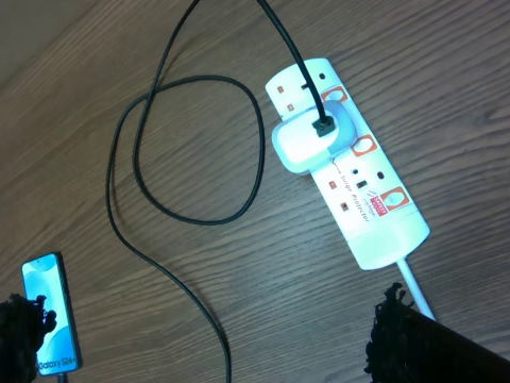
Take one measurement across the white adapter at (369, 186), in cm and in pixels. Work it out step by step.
True span ≈ 6.4 cm
Edges: (330, 210), (394, 171)
Span in pixels = √((394 − 330)² + (210 − 171)²) = 75 px
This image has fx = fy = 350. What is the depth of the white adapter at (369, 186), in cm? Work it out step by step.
Distance from the camera = focal length × true span ÷ span in pixels = 350 × 6.4 ÷ 75 = 29.9 cm
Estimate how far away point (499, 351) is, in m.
0.280
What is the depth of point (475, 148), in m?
0.297
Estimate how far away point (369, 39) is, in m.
0.339
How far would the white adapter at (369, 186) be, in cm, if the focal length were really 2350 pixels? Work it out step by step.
Distance from the camera = focal length × true span ÷ span in pixels = 2350 × 6.4 ÷ 75 = 200.5 cm
